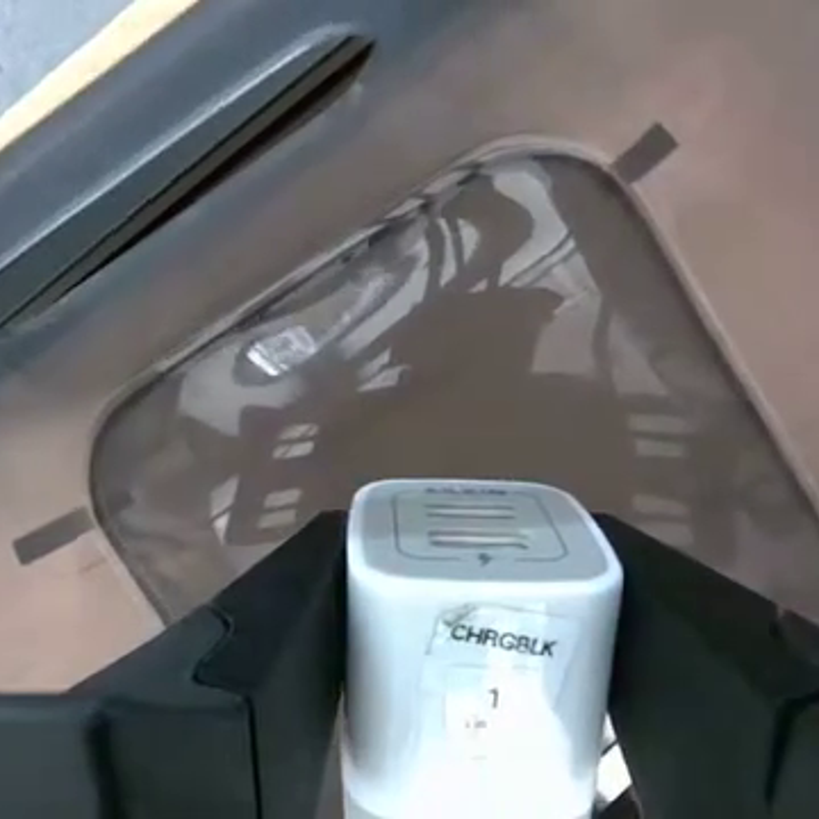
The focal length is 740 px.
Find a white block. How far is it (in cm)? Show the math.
Pixel: (483, 626)
Opposite edges: (346, 649), (613, 649)
Span in pixels = 613 - 346 = 267 px
Actual span: about 3.0 cm
Distance from the camera = focal length * actual span / span in pixels = 740 * 3.0 / 267 = 8.3 cm
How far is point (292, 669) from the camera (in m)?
0.07
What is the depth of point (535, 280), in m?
0.13
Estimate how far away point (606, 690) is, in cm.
8.4
